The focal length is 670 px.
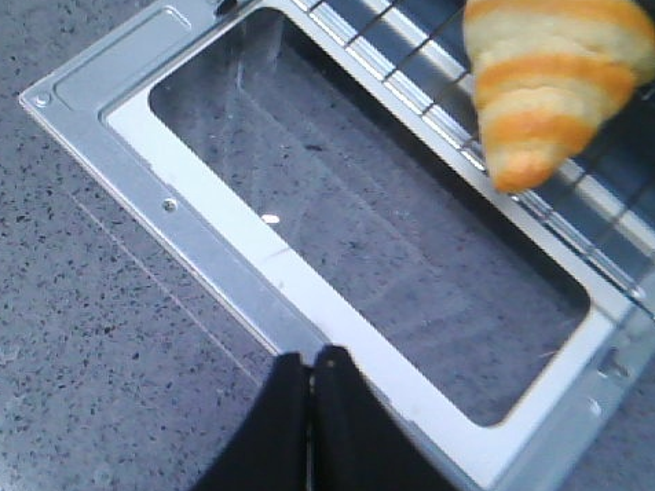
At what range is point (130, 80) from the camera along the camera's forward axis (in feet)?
1.05

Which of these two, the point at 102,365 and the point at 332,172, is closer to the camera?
the point at 102,365

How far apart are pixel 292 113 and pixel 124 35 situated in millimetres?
96

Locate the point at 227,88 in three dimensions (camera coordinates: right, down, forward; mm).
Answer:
(-55, -86, 366)

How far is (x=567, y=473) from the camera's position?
0.33 metres

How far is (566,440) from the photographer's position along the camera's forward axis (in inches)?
12.16

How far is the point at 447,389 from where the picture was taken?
0.33 meters

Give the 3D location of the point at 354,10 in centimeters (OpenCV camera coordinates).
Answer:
(1.4, -12.3, 35.0)

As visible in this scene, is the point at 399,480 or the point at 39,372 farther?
the point at 39,372

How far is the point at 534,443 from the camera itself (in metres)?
0.30

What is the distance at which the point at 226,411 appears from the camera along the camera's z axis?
1.001ft

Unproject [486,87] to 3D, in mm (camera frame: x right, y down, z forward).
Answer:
(69, -69, 293)

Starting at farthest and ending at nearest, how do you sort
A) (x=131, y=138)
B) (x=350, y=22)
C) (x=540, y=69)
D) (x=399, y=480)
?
(x=350, y=22)
(x=131, y=138)
(x=540, y=69)
(x=399, y=480)

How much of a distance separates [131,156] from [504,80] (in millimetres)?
168

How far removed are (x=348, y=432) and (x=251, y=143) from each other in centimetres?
28.5

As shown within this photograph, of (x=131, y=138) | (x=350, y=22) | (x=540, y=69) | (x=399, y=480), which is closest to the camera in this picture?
(x=399, y=480)

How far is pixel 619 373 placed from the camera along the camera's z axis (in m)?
0.32

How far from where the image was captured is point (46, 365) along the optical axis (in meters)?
0.30

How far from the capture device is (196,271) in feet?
0.96

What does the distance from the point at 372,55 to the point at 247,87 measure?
0.07 m

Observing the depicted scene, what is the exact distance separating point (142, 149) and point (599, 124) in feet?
0.66

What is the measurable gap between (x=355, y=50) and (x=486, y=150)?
0.09 metres

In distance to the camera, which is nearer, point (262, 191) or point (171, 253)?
point (171, 253)
